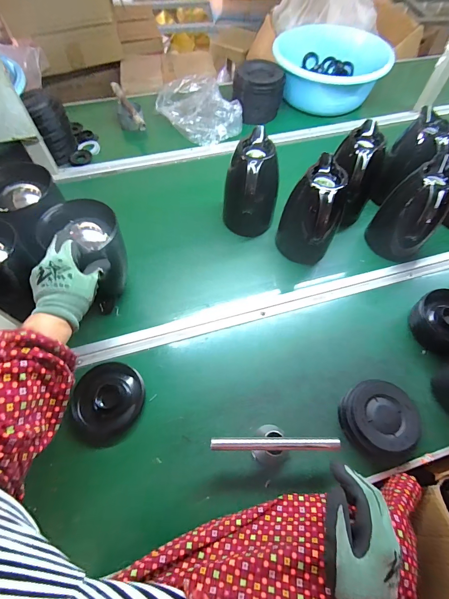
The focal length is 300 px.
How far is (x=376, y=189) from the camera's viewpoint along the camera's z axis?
2.688 ft

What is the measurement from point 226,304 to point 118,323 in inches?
9.40

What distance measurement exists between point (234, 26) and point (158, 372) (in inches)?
105.44

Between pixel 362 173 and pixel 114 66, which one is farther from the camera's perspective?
pixel 114 66

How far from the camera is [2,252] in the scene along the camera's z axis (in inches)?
20.36

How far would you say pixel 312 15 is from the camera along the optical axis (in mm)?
1442

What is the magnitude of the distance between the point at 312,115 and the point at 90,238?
878 millimetres

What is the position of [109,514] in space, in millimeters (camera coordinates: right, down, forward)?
(-179, 334, 464)

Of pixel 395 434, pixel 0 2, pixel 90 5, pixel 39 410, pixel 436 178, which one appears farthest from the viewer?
pixel 90 5

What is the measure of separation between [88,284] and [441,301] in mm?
672

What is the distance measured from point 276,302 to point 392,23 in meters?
2.36

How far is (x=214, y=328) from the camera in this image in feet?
2.07

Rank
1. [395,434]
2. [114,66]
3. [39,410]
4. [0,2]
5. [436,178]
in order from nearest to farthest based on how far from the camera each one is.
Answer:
1. [39,410]
2. [395,434]
3. [436,178]
4. [0,2]
5. [114,66]

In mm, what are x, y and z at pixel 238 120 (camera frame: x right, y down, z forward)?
(44, -548, 912)

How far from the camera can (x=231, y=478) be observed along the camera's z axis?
49.1 cm

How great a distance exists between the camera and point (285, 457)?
1.678 feet

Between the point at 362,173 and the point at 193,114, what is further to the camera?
the point at 193,114

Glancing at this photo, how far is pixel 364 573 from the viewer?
295 mm

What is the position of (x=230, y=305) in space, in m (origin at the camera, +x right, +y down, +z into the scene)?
(0.012, 0.013, 0.657)

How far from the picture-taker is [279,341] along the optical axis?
1.997 feet

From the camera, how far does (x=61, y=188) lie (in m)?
0.83

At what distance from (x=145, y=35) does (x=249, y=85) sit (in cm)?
100.0

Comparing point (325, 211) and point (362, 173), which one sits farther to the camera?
point (362, 173)
